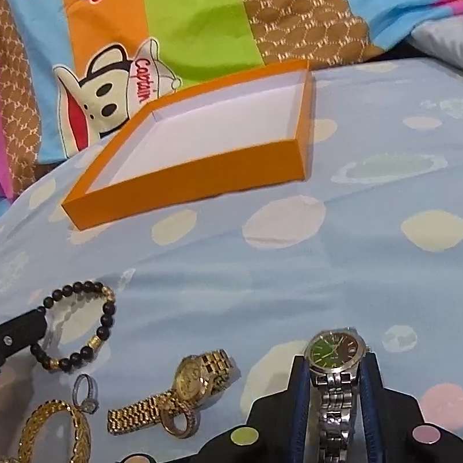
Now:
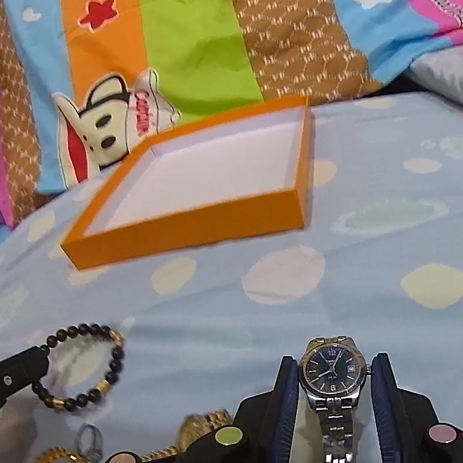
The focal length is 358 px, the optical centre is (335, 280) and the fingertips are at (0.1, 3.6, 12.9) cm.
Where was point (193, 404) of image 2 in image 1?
[191, 346]
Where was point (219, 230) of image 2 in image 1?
[220, 183]
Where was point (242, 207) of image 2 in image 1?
[243, 158]
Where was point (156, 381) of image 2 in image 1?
[154, 327]
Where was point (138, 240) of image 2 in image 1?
[139, 195]
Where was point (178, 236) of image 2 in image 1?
[178, 189]
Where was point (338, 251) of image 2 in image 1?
[339, 199]
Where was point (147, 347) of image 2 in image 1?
[147, 295]
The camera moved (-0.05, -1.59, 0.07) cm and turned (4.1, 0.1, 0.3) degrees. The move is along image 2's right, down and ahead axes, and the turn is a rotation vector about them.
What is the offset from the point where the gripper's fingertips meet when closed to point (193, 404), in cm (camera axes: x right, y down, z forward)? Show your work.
In image 1: (191, 346)
Lens distortion: too large to triangulate
Estimated depth ≈ 15.3 cm
Right of the camera ≈ -6.7 cm
Down from the camera ≈ 5.9 cm
From the fingertips = (right, down, depth) - fingertips = (-6.7, 5.9, 15.3) - (0.1, 3.6, 12.9) = (-6.8, 2.3, 2.4) cm
Between the fingers? no
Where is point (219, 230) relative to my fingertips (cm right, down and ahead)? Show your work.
In image 1: (220, 183)
Lens distortion: too large to triangulate
Estimated depth ≈ 22.9 cm
Right of the camera ≈ -7.7 cm
Down from the camera ≈ -3.3 cm
From the fingertips = (right, down, depth) - fingertips = (-7.7, -3.3, 22.9) - (0.1, 3.6, 12.9) = (-7.8, -6.9, 10.0) cm
Between the fingers? no
